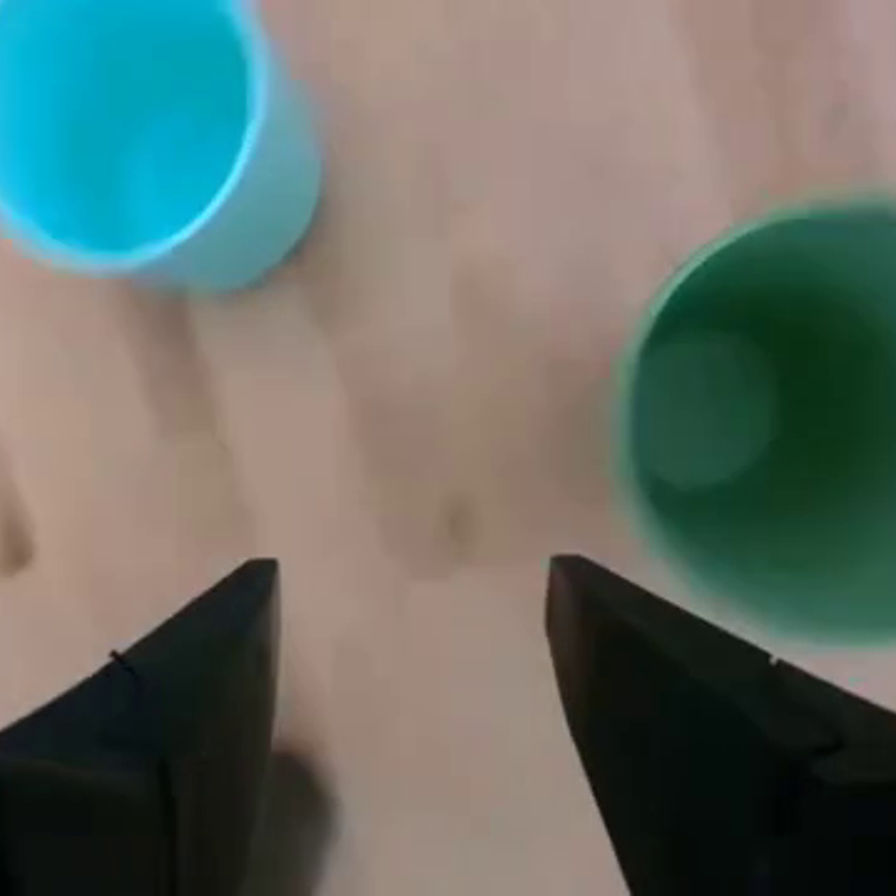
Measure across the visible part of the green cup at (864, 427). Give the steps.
Real size ~ 8.1 cm
Endpoints: (864, 200), (864, 643)
Apparent size = 643 - 200 = 443 px
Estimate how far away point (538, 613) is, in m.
0.28
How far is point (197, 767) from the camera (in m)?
0.07
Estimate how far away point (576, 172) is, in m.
0.27
